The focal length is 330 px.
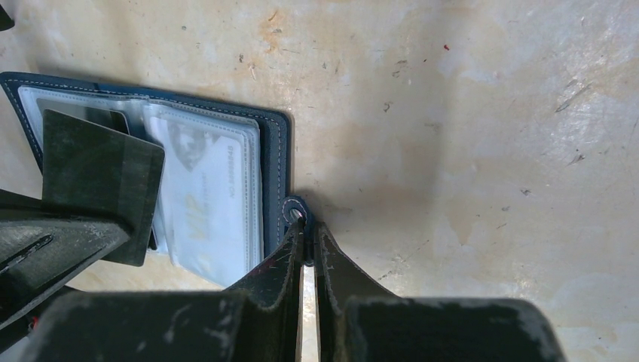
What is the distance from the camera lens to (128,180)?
16.5 cm

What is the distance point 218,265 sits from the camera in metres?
0.172

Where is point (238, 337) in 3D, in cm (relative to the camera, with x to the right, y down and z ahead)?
(-0.8, 1.5, 3.2)

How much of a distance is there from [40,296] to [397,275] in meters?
0.185

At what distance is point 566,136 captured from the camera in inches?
3.85

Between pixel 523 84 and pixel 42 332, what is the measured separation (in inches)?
4.63

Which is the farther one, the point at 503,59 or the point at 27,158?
the point at 27,158

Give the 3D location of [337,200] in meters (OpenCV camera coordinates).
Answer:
(0.008, 0.008, 0.141)

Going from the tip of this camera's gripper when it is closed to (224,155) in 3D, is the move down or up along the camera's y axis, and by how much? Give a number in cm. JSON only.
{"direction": "up", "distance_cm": 3.2}

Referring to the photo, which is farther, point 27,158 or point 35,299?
point 27,158

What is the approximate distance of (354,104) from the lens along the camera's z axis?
0.119 metres

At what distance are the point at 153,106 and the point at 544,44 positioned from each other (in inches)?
5.85

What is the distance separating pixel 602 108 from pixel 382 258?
0.303 feet

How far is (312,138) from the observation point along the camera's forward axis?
0.132 metres

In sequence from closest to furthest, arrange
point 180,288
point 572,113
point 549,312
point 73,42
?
point 572,113 < point 549,312 < point 73,42 < point 180,288

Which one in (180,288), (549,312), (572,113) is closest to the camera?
(572,113)

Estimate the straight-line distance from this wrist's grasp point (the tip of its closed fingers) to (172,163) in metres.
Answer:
0.073

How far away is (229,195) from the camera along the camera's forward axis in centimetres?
14.8

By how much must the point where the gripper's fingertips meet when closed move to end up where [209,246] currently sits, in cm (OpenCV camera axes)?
(-5.4, 1.3, 2.0)

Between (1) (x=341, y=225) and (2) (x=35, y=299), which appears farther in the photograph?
(2) (x=35, y=299)

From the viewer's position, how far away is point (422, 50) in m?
0.103

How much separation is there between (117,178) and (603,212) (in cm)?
20.4

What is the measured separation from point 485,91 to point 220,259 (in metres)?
0.142

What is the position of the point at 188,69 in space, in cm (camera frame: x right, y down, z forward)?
(-5.7, -4.9, 14.0)

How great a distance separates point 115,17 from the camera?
14.3cm

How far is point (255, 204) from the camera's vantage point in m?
0.144

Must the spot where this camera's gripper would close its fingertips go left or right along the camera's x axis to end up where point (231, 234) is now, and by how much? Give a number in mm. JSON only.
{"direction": "left", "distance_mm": 39}
